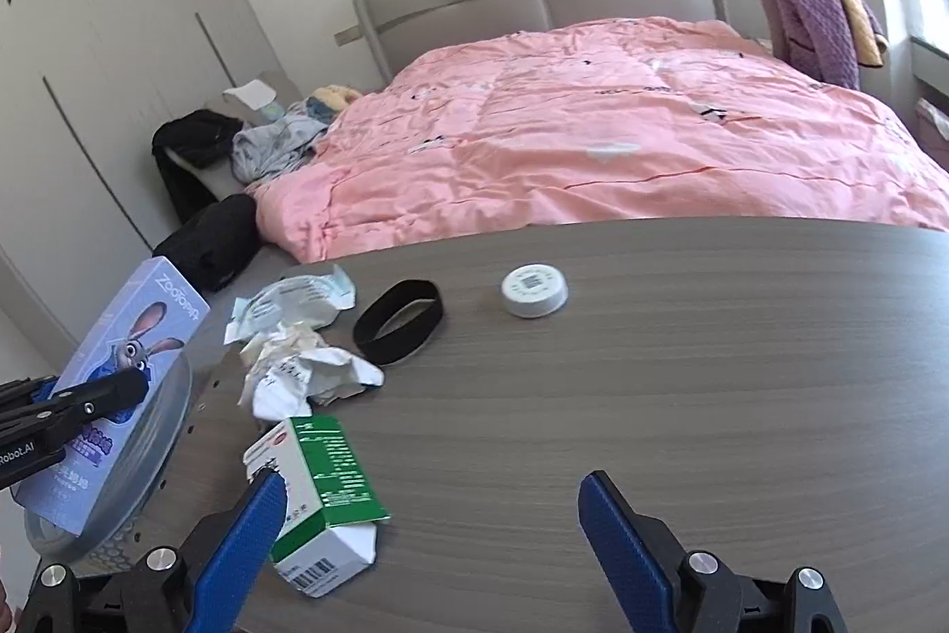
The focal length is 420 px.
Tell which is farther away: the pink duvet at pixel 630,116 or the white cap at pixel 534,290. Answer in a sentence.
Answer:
The pink duvet is further.
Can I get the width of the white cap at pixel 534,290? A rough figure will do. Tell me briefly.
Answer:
Roughly 0.04 m.
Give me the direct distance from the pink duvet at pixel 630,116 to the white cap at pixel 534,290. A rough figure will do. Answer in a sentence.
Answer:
They're about 0.60 m apart.
